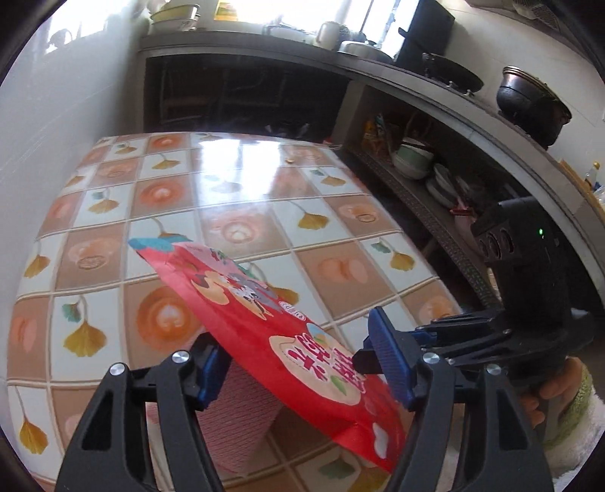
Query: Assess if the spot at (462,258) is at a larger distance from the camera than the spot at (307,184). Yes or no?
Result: yes
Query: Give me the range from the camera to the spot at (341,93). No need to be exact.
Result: 113 cm
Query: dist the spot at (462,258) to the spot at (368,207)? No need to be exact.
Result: 46 cm
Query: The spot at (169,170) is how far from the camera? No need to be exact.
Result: 32 cm
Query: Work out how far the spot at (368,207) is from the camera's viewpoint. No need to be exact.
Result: 38 cm
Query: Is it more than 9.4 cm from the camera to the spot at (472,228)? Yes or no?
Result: yes
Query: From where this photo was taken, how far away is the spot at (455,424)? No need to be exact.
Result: 16 cm
